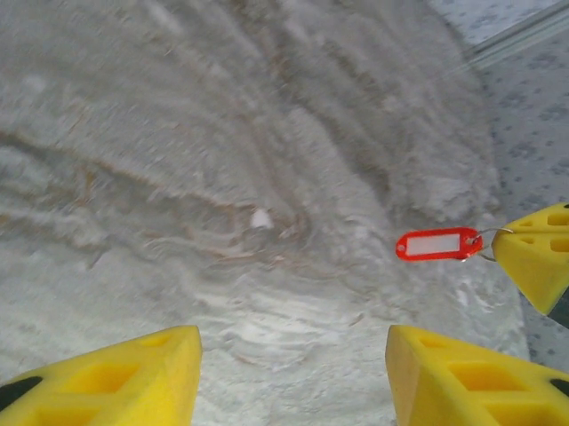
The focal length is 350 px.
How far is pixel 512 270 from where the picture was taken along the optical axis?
0.18m

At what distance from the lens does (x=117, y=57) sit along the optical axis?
0.24 meters

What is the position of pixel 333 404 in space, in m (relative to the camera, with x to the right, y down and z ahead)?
(0.041, 0.172, 0.313)

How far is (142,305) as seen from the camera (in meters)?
0.23

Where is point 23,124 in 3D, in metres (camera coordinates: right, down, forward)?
(-0.155, -0.052, 0.202)

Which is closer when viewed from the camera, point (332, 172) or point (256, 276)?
point (256, 276)

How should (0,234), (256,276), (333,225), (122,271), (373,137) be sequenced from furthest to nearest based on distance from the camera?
(373,137), (333,225), (256,276), (122,271), (0,234)

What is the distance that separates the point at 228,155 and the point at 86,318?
6.15 inches

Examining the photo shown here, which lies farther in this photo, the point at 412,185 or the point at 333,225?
the point at 412,185

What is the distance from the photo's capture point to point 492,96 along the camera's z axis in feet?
2.59

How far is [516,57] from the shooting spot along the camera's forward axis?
0.76 m

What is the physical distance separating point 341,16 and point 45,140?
37.6 cm

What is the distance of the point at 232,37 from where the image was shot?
316 millimetres

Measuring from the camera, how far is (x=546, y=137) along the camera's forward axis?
0.70 m

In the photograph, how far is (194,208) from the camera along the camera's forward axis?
0.26m

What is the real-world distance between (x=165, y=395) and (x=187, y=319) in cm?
18.3

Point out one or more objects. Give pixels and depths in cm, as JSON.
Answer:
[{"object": "tag", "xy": [437, 244], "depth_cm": 19.9}]

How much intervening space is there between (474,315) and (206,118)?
0.47 metres
